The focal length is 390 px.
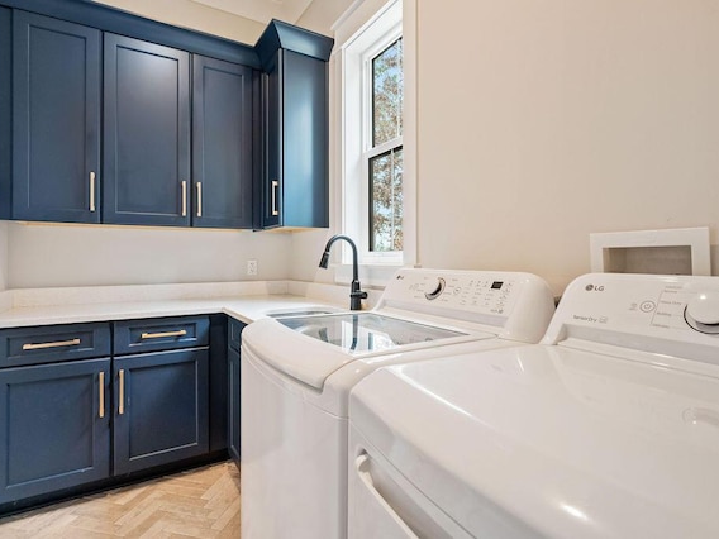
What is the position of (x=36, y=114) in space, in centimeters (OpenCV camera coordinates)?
(-162, -78, 193)

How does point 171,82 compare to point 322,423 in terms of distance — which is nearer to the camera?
point 322,423

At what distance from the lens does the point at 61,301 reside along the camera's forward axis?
7.19 feet

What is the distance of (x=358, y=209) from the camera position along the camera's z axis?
2332mm

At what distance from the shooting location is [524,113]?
1.20 metres

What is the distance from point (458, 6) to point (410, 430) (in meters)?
1.53

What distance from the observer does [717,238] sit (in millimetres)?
815

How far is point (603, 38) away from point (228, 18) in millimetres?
2622

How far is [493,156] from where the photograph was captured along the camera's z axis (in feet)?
4.29

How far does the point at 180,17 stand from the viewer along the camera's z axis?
2.60 meters

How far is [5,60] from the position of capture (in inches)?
73.1

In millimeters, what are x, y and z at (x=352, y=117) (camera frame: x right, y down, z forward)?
(-42, -903, 2306)

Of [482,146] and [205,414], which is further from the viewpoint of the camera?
[205,414]

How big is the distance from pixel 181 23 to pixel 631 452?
3222 mm

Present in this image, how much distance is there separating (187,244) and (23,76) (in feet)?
3.88

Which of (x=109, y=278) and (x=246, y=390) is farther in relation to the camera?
(x=109, y=278)

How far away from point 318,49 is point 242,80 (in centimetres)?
52

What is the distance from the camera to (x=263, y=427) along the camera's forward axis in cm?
95

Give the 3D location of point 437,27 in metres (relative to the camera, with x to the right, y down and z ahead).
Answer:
(0.30, -0.95, 1.53)

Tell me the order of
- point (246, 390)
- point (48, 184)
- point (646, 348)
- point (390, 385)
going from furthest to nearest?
1. point (48, 184)
2. point (246, 390)
3. point (646, 348)
4. point (390, 385)

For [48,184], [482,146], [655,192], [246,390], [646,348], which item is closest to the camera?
[646,348]

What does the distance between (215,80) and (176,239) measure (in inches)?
41.2

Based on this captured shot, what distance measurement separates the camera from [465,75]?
55.5 inches
